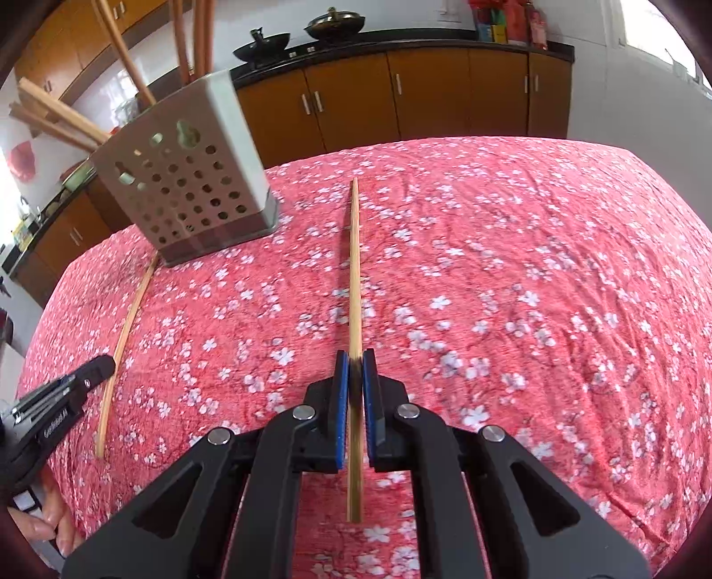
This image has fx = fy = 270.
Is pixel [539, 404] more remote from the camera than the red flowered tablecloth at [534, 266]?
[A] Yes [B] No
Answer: [B] No
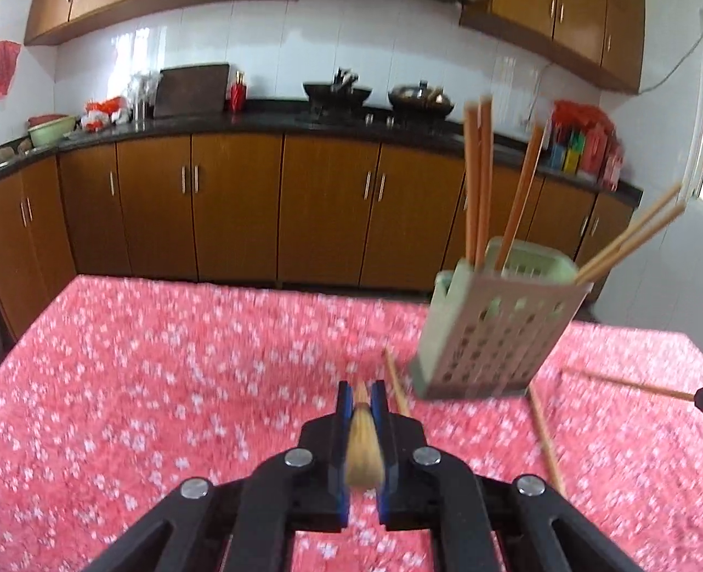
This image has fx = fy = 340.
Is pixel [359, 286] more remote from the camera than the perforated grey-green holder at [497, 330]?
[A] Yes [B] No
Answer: [A] Yes
